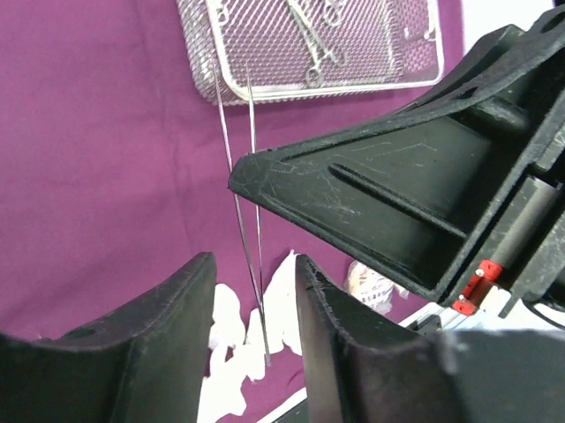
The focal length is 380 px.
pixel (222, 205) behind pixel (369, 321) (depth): 308mm
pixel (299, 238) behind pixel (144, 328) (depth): 379mm
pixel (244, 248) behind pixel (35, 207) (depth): 118mm
